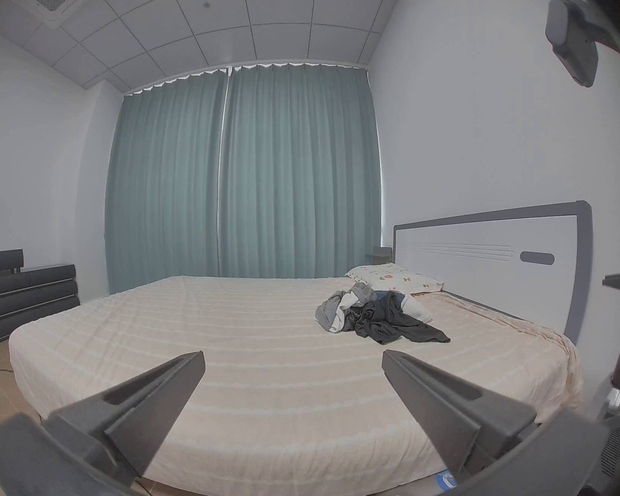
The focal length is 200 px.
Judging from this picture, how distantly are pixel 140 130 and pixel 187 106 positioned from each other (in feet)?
2.275

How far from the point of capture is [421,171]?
1.290 meters

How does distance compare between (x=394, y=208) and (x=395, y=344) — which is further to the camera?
(x=394, y=208)

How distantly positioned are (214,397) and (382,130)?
239.4 cm

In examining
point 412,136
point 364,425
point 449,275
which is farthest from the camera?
point 412,136

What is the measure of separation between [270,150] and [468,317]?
2.073m

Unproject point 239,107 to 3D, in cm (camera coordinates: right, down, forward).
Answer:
(-74.7, -157.6, 183.0)

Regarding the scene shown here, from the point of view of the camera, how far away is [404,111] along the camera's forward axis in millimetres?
1394

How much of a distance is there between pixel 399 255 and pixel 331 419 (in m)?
1.533

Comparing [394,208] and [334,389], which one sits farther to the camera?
[394,208]

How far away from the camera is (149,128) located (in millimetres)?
1711

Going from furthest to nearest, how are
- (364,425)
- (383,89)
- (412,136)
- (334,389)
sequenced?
(383,89) > (412,136) > (334,389) > (364,425)

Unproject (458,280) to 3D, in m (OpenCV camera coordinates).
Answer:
(0.811, 0.164, 0.925)

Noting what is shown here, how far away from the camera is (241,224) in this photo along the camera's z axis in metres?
1.894

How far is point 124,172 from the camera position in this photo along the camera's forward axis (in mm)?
1696

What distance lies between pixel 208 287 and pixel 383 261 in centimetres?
154.1

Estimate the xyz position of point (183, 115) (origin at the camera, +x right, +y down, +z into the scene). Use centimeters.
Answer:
(-142.9, -158.1, 175.9)

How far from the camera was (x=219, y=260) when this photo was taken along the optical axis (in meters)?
1.875

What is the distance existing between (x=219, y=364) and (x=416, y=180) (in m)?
1.624

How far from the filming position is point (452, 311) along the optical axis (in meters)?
0.780

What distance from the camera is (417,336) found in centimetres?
56.4

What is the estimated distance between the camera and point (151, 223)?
1.775m

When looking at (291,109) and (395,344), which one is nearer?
(395,344)
